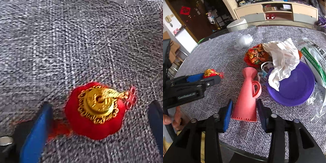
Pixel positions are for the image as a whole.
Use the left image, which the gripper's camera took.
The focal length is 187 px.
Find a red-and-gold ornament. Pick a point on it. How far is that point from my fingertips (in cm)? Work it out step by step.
Where the fingertips would meet: at (101, 105), depth: about 13.1 cm
Red-and-gold ornament: at (95, 115), depth: about 9.9 cm
Ahead = object depth - fingertip depth = 9.9 - 13.1 = -3.2 cm
Right of the fingertips: about -0.3 cm
Down from the fingertips: about -0.3 cm
Straight-line distance = sqrt(ahead^2 + right^2 + down^2) = sqrt((-3.2)^2 + (-0.3)^2 + (-0.3)^2) = 3.2 cm
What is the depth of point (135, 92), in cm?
13.8
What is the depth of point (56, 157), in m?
0.109
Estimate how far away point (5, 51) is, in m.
0.143
